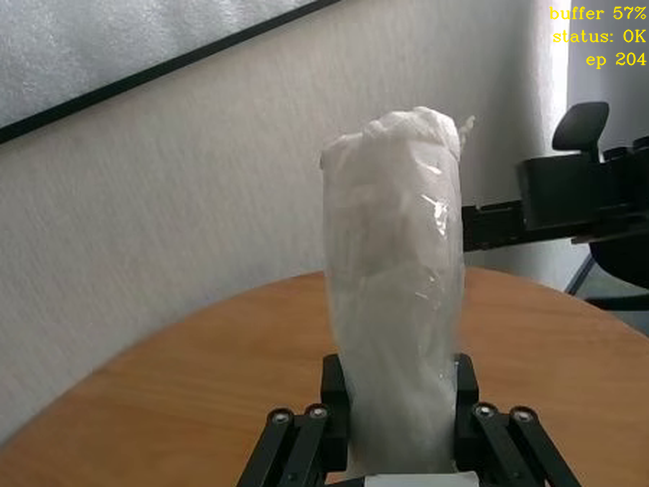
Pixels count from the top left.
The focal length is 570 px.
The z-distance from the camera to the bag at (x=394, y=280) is 0.151 metres.
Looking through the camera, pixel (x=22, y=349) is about 0.531 metres away.
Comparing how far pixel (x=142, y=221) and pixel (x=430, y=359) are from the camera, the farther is pixel (x=142, y=221).
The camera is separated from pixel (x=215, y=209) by 0.655 metres.
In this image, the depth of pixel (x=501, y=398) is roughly 0.411 metres.
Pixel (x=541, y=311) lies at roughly 0.473 metres from the camera.
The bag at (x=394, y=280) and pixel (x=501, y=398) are 0.300 metres apart.
